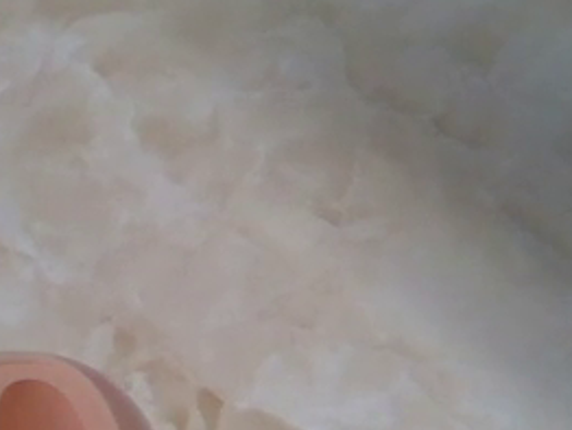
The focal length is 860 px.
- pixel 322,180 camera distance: 11.1 in
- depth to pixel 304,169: 11.2 in
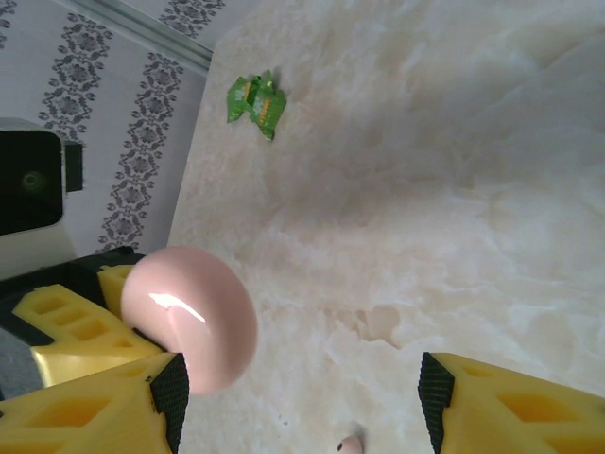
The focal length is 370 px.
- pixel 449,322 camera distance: 8.5 in
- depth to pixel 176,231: 25.5 in
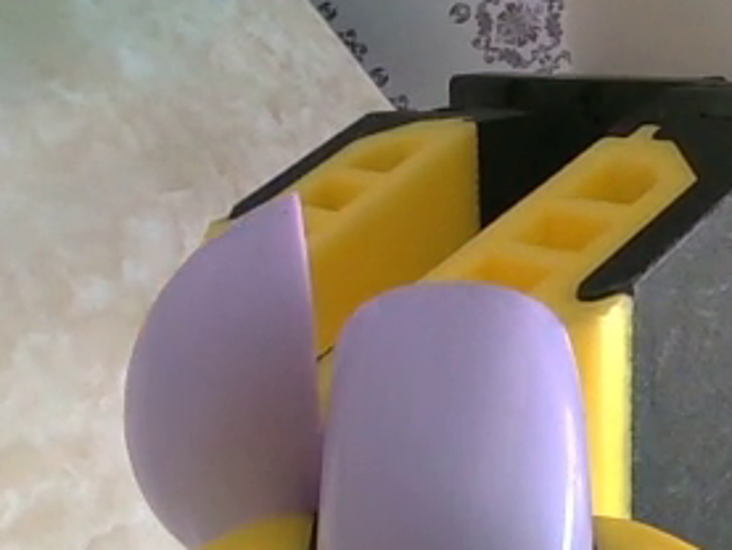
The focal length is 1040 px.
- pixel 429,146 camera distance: 6.0 in
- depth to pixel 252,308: 3.5 in
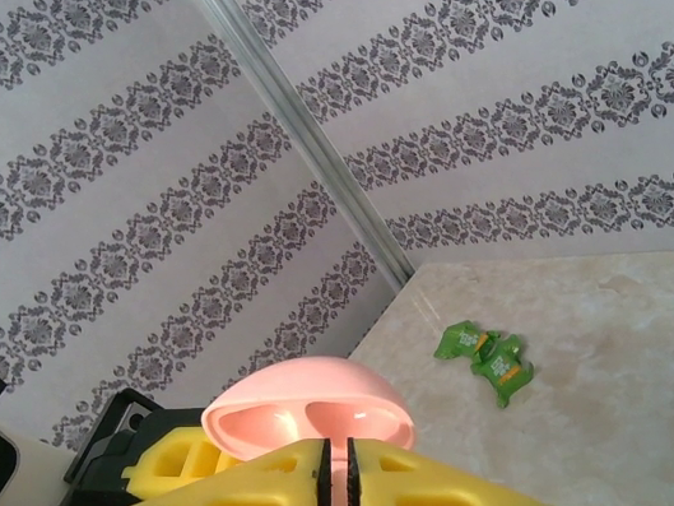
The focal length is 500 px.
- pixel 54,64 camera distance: 24.8 in
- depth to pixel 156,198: 27.4 in
